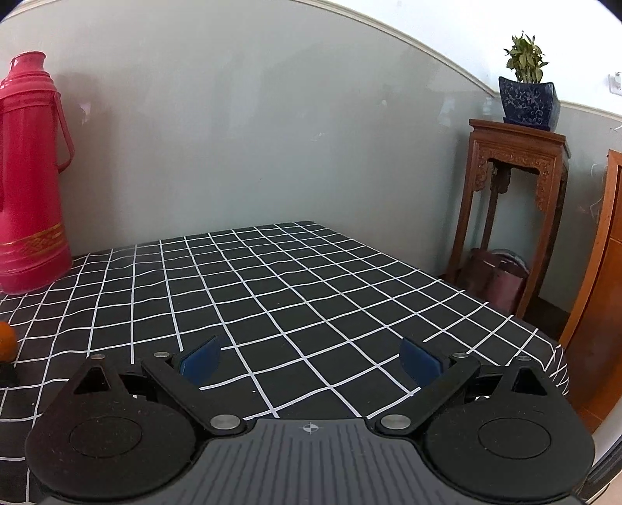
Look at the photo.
What's the 3D distance the carved wooden stand at (547,176) to the surface at (280,212) in millimeters? Answer in a sentence.
The distance is about 713 millimetres.
What's the 3D distance the surface at (357,346) to the green plant at (526,91) in millimeters? Answer in a sentence.
The distance is about 891 millimetres.
What's the 3D distance the surface at (486,131) to the surface at (351,305) in millimeters? Answer in a sentence.
The distance is about 738 millimetres.
What's the 3D distance the surface at (363,127) to the surface at (288,417) in millimeters? Answer in a sentence.
The distance is about 662 millimetres.
Which is farther away in this picture, the carved wooden stand at (547,176) or the surface at (510,350)? Answer in a sentence.
The carved wooden stand at (547,176) is further.
